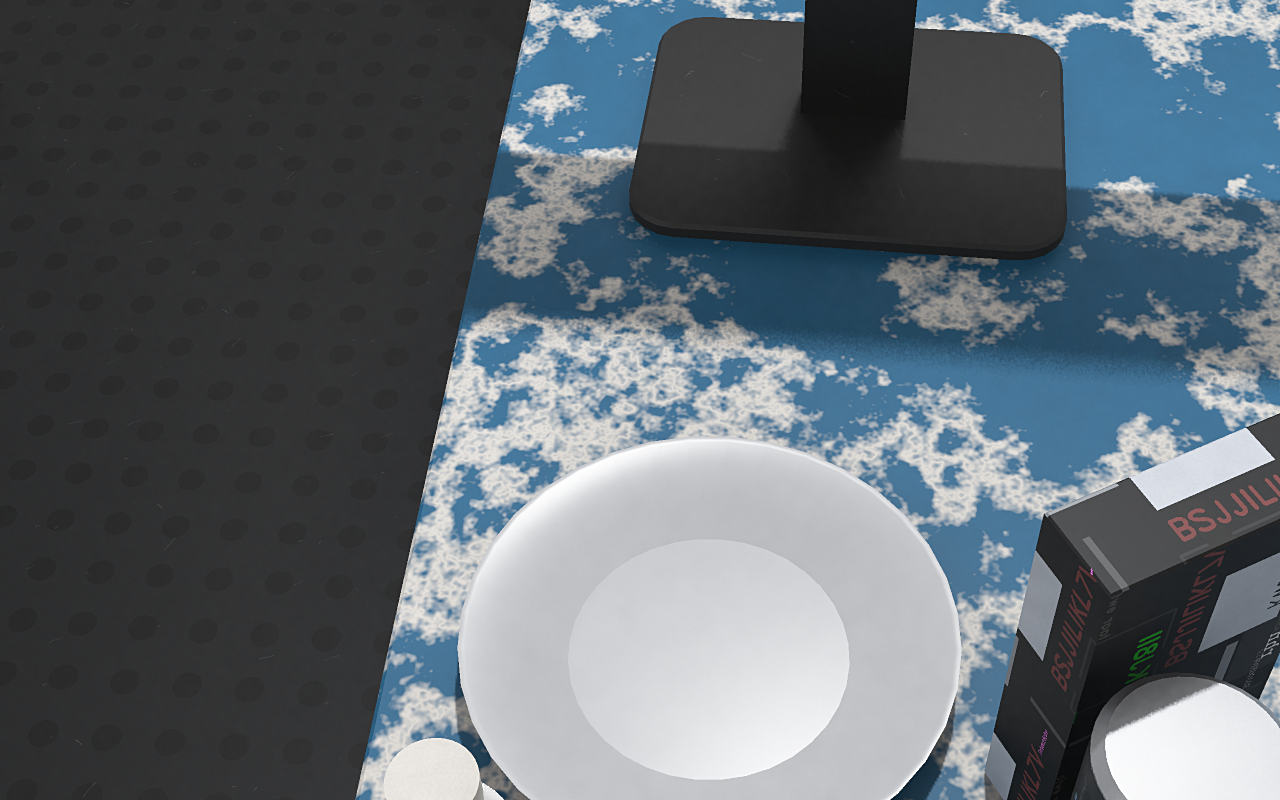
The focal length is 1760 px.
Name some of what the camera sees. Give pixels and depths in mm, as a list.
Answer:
- monitor (854, 135): 918 mm

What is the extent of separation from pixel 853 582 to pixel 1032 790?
0.125m

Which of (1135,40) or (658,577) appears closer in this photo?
(658,577)

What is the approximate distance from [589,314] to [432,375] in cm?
84.8

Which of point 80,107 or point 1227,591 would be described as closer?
point 1227,591

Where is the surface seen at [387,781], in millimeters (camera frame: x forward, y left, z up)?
(550, 79, -119)

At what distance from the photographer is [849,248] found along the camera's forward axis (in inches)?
34.46

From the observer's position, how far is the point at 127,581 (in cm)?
154.2

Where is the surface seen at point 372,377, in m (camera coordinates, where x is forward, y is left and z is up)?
(1.686, 0.256, 0.022)

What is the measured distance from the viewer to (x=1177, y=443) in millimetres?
791

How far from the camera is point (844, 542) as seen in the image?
748 mm

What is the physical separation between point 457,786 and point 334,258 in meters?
1.298

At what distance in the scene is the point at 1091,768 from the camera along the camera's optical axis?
0.559 m

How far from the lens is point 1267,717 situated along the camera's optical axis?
56.3 centimetres

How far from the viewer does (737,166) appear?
906mm

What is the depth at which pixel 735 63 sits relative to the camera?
3.148ft

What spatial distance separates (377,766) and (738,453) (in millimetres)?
205

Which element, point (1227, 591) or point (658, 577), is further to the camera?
point (658, 577)
